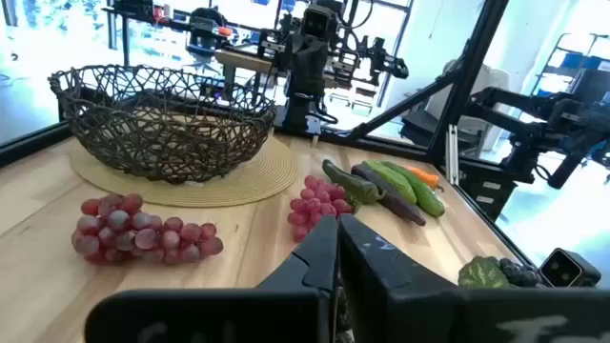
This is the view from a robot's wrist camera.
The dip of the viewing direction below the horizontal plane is 25 deg.
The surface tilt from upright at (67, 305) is 90 deg.
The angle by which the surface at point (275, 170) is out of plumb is 89 deg.
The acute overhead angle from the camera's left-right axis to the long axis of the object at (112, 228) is 8 deg.
